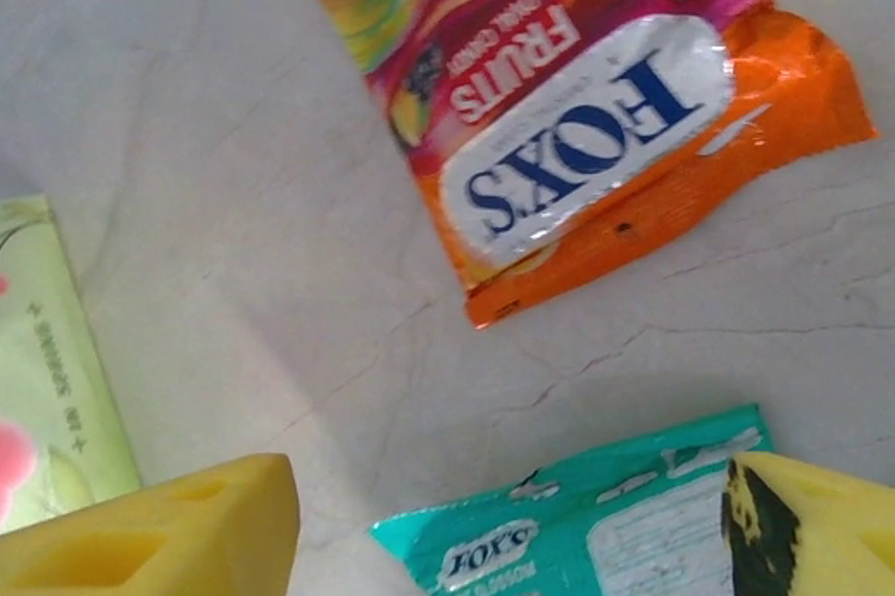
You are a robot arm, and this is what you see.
The lateral shift required before the jaws line up with the orange packet at (592, 111) is twenty-three millimetres to the right.
Taken left-right from the claw, the teal packet at (592, 574) is located twenty-five millimetres to the right.
Along where the gripper points, the separation between its tips and the orange packet at (592, 111) is one hundred five millimetres.
